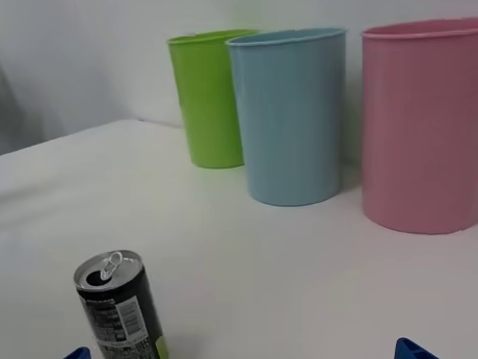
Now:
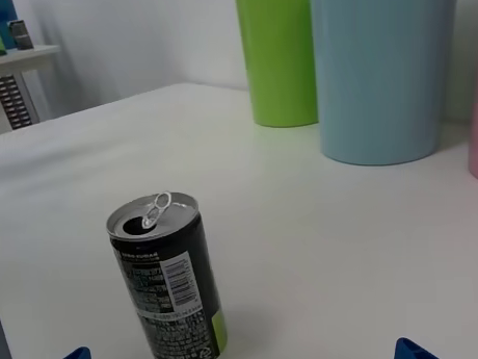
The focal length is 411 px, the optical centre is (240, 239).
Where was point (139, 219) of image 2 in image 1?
[98, 272]
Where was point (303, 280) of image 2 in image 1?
[228, 307]
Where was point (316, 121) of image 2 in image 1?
[242, 163]
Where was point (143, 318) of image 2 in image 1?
[103, 347]
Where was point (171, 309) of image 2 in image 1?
[125, 338]
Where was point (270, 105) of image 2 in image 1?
[204, 150]
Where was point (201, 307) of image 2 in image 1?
[147, 335]
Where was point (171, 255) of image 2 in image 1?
[124, 299]
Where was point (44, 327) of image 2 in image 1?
[15, 358]
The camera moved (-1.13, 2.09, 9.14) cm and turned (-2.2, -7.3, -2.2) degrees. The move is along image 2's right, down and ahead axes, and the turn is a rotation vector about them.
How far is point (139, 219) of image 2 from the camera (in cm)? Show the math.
Same point in image 1: (98, 272)
Lens distortion: small
Corrected for the turn = (98, 272) rotated by (2.2, 7.3, 2.2) degrees = (154, 251)
Shift in y = 251 - 219 = 32 px
Pixels from centre = 251 - 239 = 12 px
Depth = (focal length * move down - pixels from centre * move ahead) / shift = (411 * 2.09 - 12 * 9.14) / 32 = (858.99 - 109.68) / 32 = 749.31 / 32 = 23.4 cm
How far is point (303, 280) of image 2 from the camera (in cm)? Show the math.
Same point in image 1: (228, 307)
Lens distortion: small
Corrected for the turn = (228, 307) rotated by (2.2, 7.3, 2.2) degrees = (278, 292)
Shift in x = 278 - 303 = -25 px
Pixels from centre = 278 - 240 = 38 px
Depth = (focal length * move right - pixels from centre * move ahead) / shift = (411 * (-1.13) - 38 * 9.14) / (-25) = (-464.43 - 347.32) / (-25) = -811.75 / (-25) = 32.5 cm
